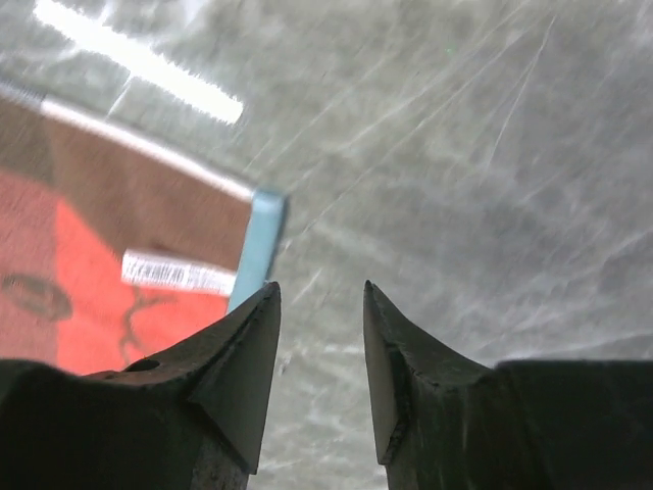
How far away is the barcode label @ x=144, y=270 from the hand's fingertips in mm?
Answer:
115mm.
